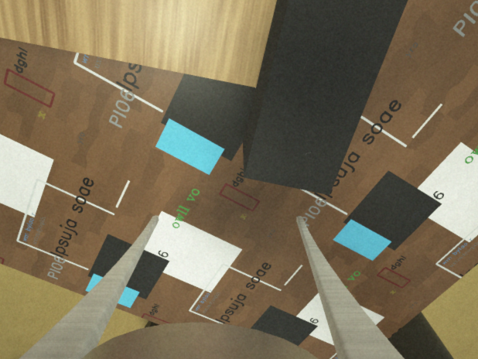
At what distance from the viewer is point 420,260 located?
234 millimetres

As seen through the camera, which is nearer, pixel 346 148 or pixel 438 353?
pixel 346 148

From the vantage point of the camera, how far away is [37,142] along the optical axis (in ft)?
0.631

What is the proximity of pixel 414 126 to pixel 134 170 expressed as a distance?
7.62 inches

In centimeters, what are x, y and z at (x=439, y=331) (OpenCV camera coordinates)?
(115.0, 87.2, 161.5)

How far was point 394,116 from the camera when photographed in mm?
184

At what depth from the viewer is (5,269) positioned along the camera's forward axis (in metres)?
1.434

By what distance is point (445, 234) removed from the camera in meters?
0.223

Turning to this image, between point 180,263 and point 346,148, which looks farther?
point 180,263

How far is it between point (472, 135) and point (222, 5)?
183mm

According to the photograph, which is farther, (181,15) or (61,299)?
(61,299)

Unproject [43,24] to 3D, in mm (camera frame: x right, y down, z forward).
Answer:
(-112, -88, 160)

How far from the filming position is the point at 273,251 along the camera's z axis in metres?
0.230

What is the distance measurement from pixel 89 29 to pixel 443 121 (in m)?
0.227

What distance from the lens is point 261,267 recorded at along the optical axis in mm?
237

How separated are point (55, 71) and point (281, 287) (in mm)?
231

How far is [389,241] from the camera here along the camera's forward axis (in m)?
0.226
